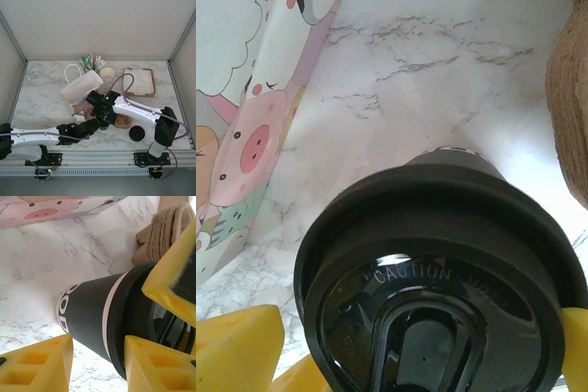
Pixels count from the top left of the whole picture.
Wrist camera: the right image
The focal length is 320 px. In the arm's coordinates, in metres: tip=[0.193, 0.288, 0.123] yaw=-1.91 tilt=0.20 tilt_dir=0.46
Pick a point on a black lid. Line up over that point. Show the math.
Black lid: at (438, 302)
Spot straight below the gripper: (418, 321)
Error right in the image ≈ 0.006 m
Error up in the image ≈ 0.015 m
Image right, in the arm's axes = (cos(yaw), sin(yaw)) = (cos(-1.91), sin(-1.91)) = (-0.333, -0.943)
Image up, in the arm's axes = (-sin(yaw), cos(yaw)) = (0.943, -0.333)
Move = error right × image right + error up × image up = 0.006 × (-0.333, -0.943) + 0.015 × (0.943, -0.333) = (0.012, -0.011) m
Target = tip + move = (0.193, 0.288) + (0.012, -0.011) = (0.205, 0.277) m
Distance to move = √(0.012² + (-0.011)²) = 0.016 m
Lined up already (within 0.02 m)? 0.016 < 0.02, so yes
